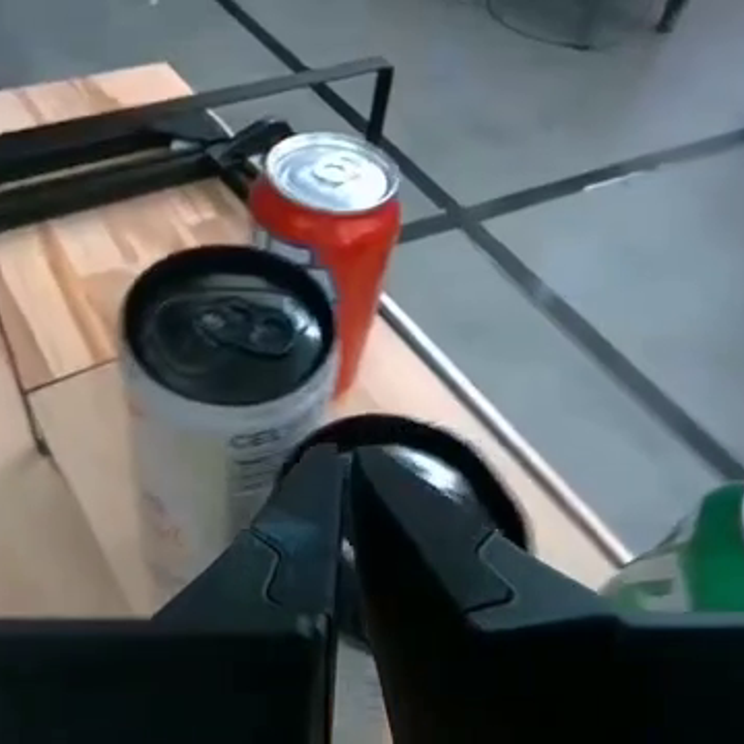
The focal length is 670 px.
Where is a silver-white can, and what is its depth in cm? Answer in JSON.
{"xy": [228, 323], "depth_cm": 16.8}
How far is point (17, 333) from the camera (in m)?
0.417
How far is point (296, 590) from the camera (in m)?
0.062
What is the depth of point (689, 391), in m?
1.596
